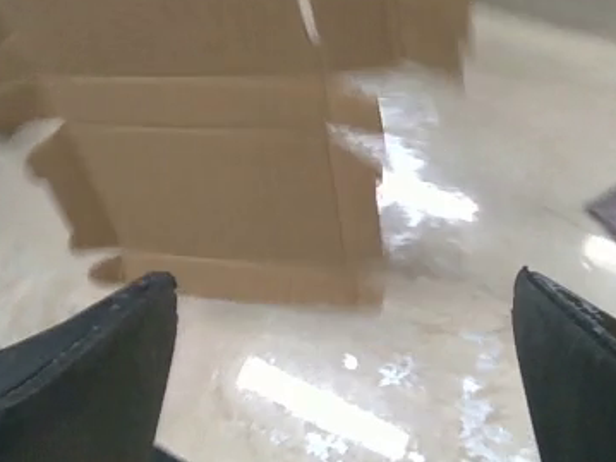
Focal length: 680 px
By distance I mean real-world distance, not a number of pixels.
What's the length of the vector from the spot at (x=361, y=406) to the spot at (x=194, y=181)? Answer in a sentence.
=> The real-world distance between the spot at (x=361, y=406) and the spot at (x=194, y=181) is approximately 20.1cm.
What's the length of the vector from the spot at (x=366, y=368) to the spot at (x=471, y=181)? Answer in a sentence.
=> The real-world distance between the spot at (x=366, y=368) and the spot at (x=471, y=181) is approximately 13.4cm.
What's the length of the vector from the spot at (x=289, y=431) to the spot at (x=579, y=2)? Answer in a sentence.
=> The real-world distance between the spot at (x=289, y=431) and the spot at (x=579, y=2) is approximately 32.8cm.
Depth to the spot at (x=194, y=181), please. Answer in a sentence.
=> Relative to the camera, the spot at (x=194, y=181) sits at a depth of 29.5cm.
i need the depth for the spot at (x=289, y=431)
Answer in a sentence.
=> The distance from the camera to the spot at (x=289, y=431) comes out to 44.2cm.
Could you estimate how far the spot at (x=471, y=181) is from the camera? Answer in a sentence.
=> Relative to the camera, the spot at (x=471, y=181) sits at a depth of 41.7cm.
